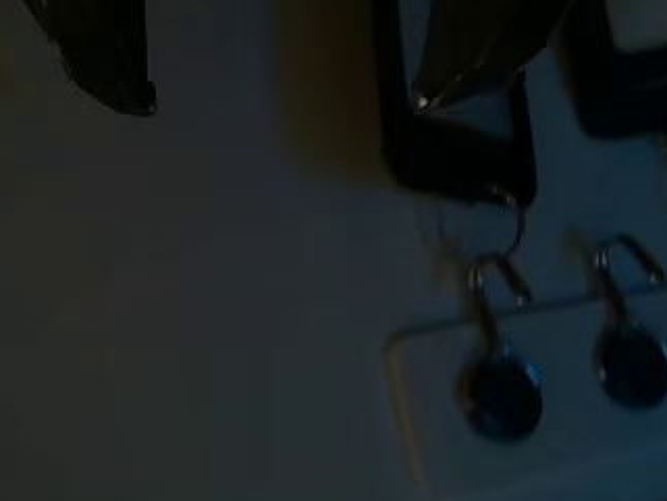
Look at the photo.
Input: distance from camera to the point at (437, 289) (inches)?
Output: About 8.1in.
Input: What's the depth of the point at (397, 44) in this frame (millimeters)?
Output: About 184mm.
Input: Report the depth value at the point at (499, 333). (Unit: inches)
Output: About 8.3in.
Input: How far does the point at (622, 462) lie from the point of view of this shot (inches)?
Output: About 8.7in.
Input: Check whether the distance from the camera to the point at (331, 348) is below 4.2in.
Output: No.
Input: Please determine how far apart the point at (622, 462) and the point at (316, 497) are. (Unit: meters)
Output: About 0.084m.
